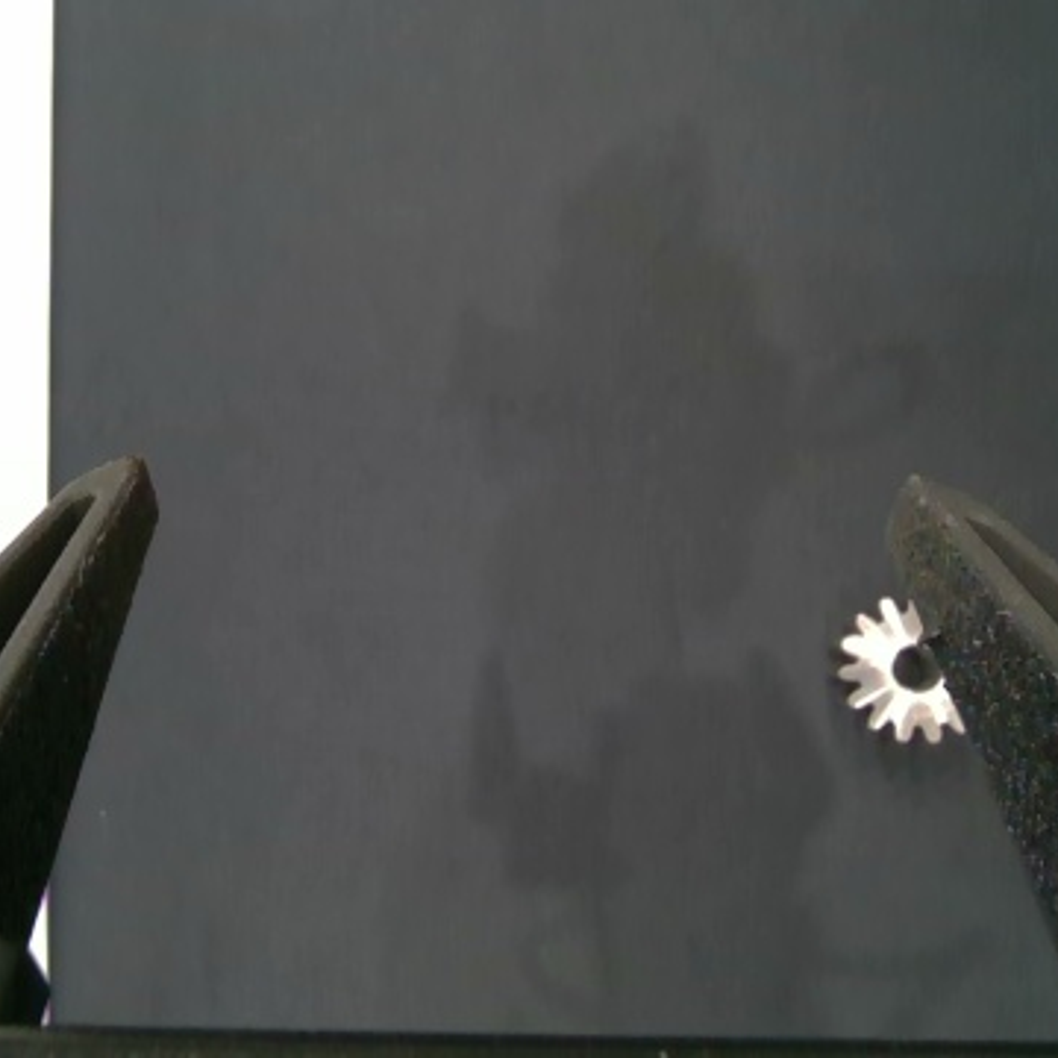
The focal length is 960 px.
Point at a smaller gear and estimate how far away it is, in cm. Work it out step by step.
Position in the image: (897, 680)
Opposite edges: (865, 614), (913, 731)
Span in pixels = √((913 − 865)² + (731 − 614)²) = 126 px
Actual span ≈ 4.3 cm
Distance from the camera = focal length × actual span / span in pixels = 960 × 4.3 / 126 = 32.8 cm
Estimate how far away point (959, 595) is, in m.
0.109
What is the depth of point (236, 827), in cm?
40.6
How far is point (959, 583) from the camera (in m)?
0.109
